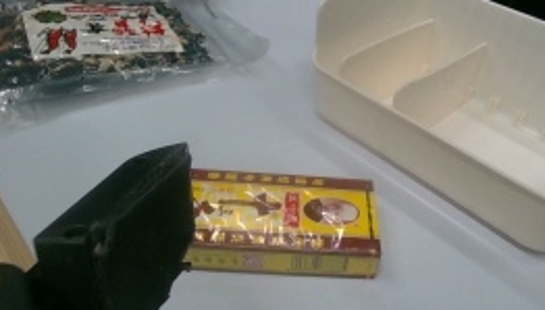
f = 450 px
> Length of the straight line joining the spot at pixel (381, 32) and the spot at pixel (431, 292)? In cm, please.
23.7 centimeters
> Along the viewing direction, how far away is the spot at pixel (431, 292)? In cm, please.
25.0 centimeters
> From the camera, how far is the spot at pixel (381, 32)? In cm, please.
39.3 centimeters
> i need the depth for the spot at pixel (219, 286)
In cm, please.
25.5 centimeters
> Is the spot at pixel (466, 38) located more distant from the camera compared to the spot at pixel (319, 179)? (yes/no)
yes
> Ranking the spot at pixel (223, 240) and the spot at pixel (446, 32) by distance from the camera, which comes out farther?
the spot at pixel (446, 32)
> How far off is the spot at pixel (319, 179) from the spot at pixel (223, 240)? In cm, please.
7.3 centimeters
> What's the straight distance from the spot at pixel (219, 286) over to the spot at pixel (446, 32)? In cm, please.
28.8 centimeters
